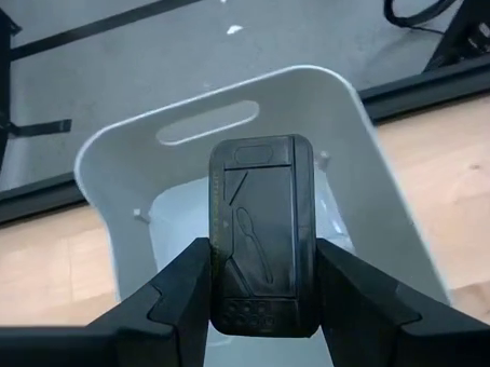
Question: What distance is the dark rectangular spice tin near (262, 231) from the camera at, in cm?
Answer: Roughly 9.7 cm.

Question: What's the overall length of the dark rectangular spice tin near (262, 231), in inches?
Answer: It's 2.2 in long.

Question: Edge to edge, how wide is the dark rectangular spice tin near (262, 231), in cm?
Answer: About 3.0 cm across.

